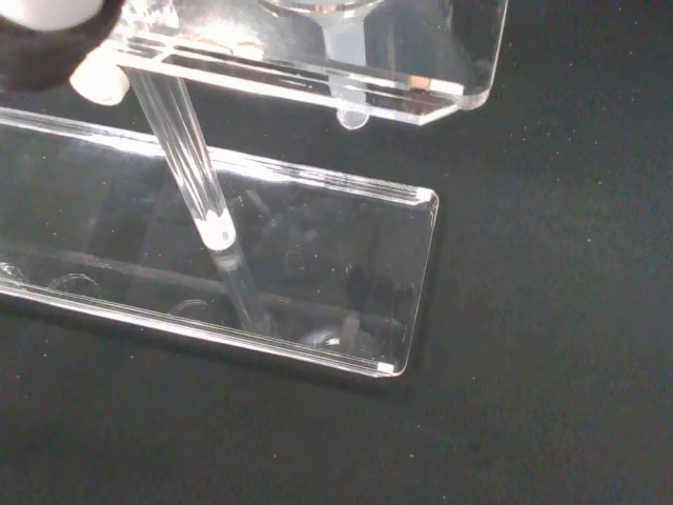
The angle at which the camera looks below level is 65°.
